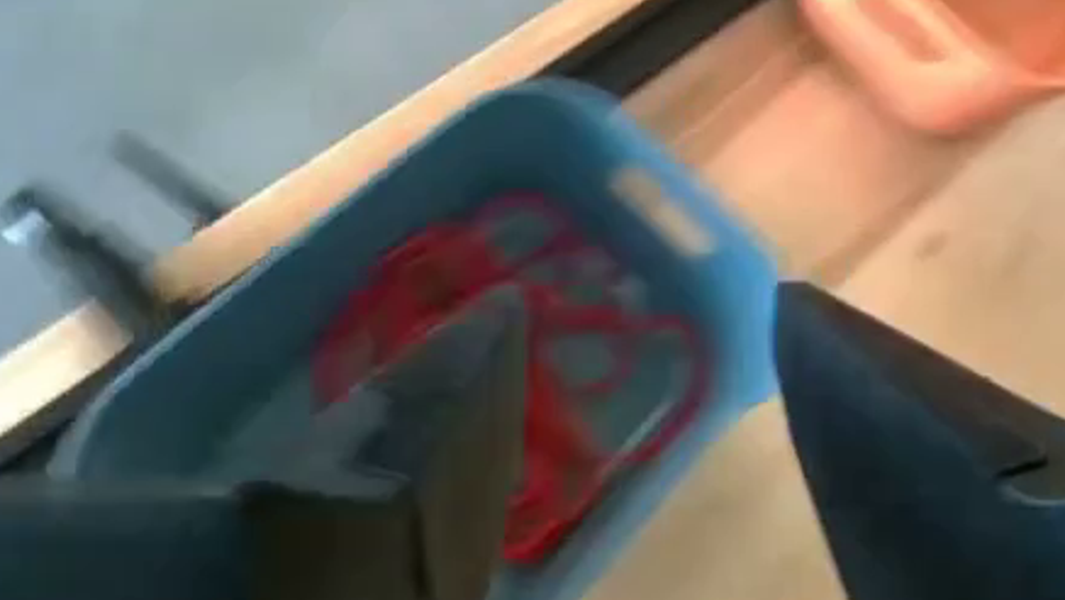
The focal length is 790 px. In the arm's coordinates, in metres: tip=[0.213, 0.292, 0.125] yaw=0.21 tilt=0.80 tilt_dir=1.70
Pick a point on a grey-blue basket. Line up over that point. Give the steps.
Grey-blue basket: at (608, 140)
Spot straight below the gripper: (586, 446)
Error right in the image ≈ 0.001 m
Error up in the image ≈ 0.071 m
Image right, in the arm's axes = (cos(yaw), sin(yaw)) = (cos(0.21), sin(0.21)) = (0.978, 0.208)
Image up, in the arm's axes = (-sin(yaw), cos(yaw)) = (-0.208, 0.978)
Move = error right × image right + error up × image up = 0.001 × (0.978, 0.208) + 0.071 × (-0.208, 0.978) = (-0.014, 0.070) m
New position = tip + move = (0.213, 0.292) + (-0.014, 0.070) = (0.199, 0.362) m
Length of the move = √((-0.014)² + 0.070²) = 0.071 m
Lined up already (within 0.02 m)? 0.071 ≥ 0.02, so no
